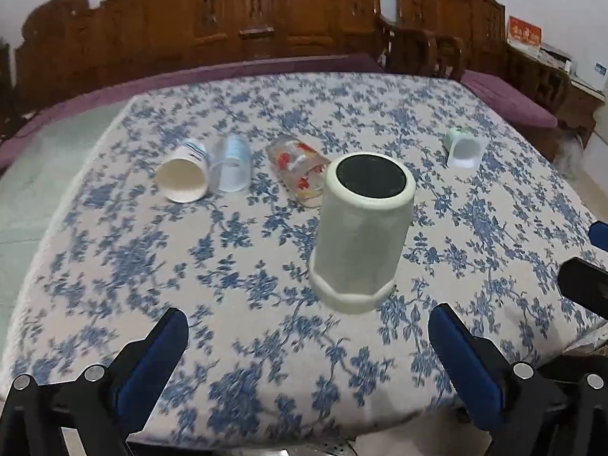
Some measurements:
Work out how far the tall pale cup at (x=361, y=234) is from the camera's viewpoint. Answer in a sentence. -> The camera is separated from the tall pale cup at (x=361, y=234) by 21.4 cm.
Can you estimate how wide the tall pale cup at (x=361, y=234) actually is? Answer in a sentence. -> The width across the tall pale cup at (x=361, y=234) works out to 7.1 cm.
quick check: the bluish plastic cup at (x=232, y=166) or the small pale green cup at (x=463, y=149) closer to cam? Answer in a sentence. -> Of the bluish plastic cup at (x=232, y=166) and the small pale green cup at (x=463, y=149), the lower depth value goes to the bluish plastic cup.
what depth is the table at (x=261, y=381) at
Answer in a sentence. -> Seen from the camera, the table at (x=261, y=381) lies at a depth of 23.5 cm.
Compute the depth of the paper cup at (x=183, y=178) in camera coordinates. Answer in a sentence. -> The paper cup at (x=183, y=178) appears at a camera distance of 37.2 cm.
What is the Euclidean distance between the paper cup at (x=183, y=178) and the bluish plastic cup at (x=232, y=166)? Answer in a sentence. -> A straight line from the paper cup at (x=183, y=178) to the bluish plastic cup at (x=232, y=166) would be 6.9 cm long.
